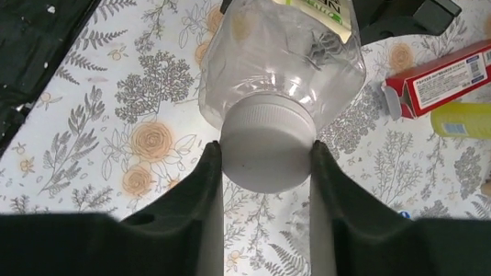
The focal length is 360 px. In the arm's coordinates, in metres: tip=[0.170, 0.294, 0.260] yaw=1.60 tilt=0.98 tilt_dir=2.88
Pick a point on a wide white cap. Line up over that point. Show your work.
Wide white cap: pixel (268, 137)
Where the gripper would land: (272, 150)
Gap right in the image ≈ -0.005 m
Gap up in the image ≈ 0.005 m
Image right, in the arm's axes = (cos(yaw), sin(yaw)) = (cos(1.60), sin(1.60)) = (-0.029, 1.000)
Image up, in the arm's axes = (-sin(yaw), cos(yaw)) = (-1.000, -0.029)
Move = gap right × image right + gap up × image up = -0.005 × (-0.029, 1.000) + 0.005 × (-1.000, -0.029) = (-0.005, -0.005) m
New position = tip + move = (0.170, 0.294) + (-0.005, -0.005) = (0.165, 0.289) m
Length of the move = √((-0.005)² + (-0.005)²) = 0.007 m
Lined up before moving (within 0.02 m)? 0.007 < 0.02, so yes
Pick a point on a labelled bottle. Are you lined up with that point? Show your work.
Labelled bottle: pixel (282, 65)
Where the gripper would land: (272, 150)
Gap right in the image ≈ 0.007 m
Gap up in the image ≈ 0.036 m
Image right, in the arm's axes = (cos(yaw), sin(yaw)) = (cos(1.60), sin(1.60)) = (-0.029, 1.000)
Image up, in the arm's axes = (-sin(yaw), cos(yaw)) = (-1.000, -0.029)
Move = gap right × image right + gap up × image up = 0.007 × (-0.029, 1.000) + 0.036 × (-1.000, -0.029) = (-0.036, 0.006) m
New position = tip + move = (0.170, 0.294) + (-0.036, 0.006) = (0.134, 0.300) m
Length of the move = √((-0.036)² + 0.006²) = 0.036 m
Lined up (within 0.02 m)? 0.036 ≥ 0.02, so no
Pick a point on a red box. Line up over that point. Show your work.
Red box: pixel (418, 90)
Where the gripper would land: (272, 150)
Gap right in the image ≈ 0.272 m
Gap up in the image ≈ 0.048 m
Image right, in the arm's axes = (cos(yaw), sin(yaw)) = (cos(1.60), sin(1.60)) = (-0.029, 1.000)
Image up, in the arm's axes = (-sin(yaw), cos(yaw)) = (-1.000, -0.029)
Move = gap right × image right + gap up × image up = 0.272 × (-0.029, 1.000) + 0.048 × (-1.000, -0.029) = (-0.056, 0.271) m
New position = tip + move = (0.170, 0.294) + (-0.056, 0.271) = (0.114, 0.565) m
Length of the move = √((-0.056)² + 0.271²) = 0.277 m
Lined up before moving (within 0.02 m)? 0.277 ≥ 0.02, so no
